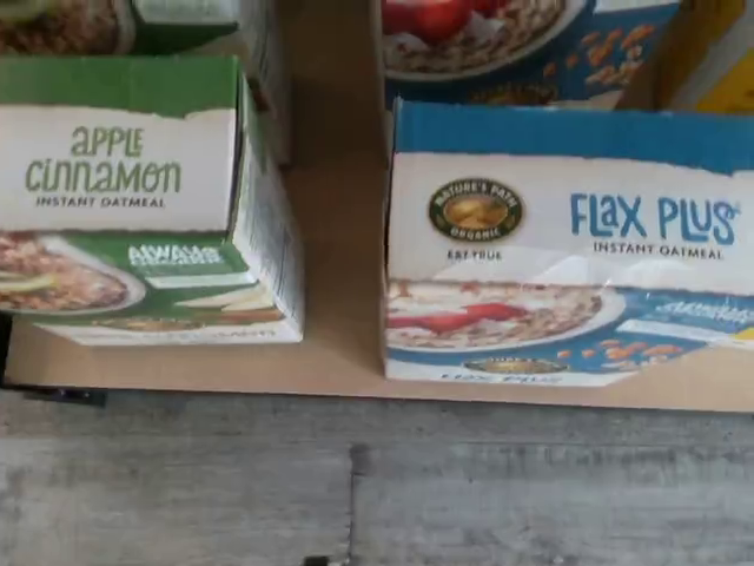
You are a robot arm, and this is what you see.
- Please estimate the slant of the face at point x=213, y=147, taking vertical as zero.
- 86 deg
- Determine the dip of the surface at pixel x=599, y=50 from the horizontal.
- 88 deg
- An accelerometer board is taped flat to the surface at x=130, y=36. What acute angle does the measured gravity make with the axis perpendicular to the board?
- 84 deg
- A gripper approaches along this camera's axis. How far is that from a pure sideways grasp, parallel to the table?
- 79 deg
